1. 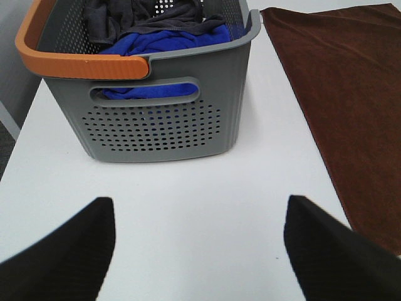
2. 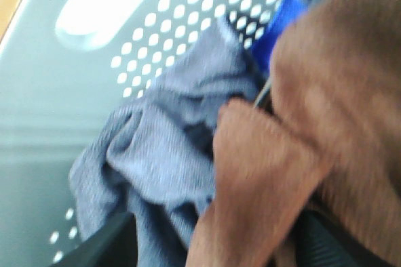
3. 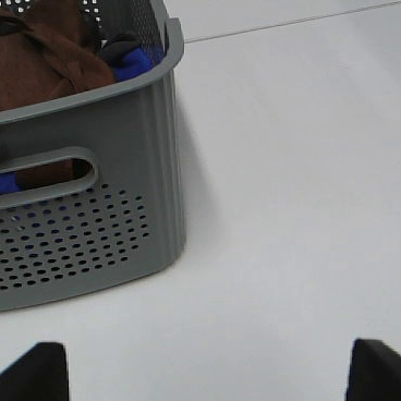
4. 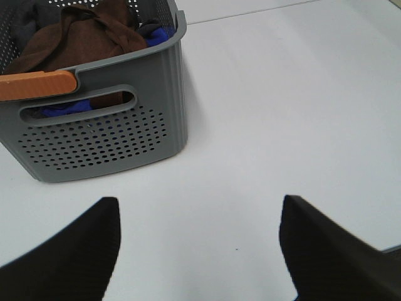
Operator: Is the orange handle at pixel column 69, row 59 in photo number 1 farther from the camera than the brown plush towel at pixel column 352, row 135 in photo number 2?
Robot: yes
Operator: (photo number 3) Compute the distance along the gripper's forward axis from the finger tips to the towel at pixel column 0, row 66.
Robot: 39.1 cm
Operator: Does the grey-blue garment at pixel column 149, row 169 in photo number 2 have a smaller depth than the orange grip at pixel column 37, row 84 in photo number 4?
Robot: yes
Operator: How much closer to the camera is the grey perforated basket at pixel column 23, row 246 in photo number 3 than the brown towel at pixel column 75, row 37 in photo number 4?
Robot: 9.1 cm
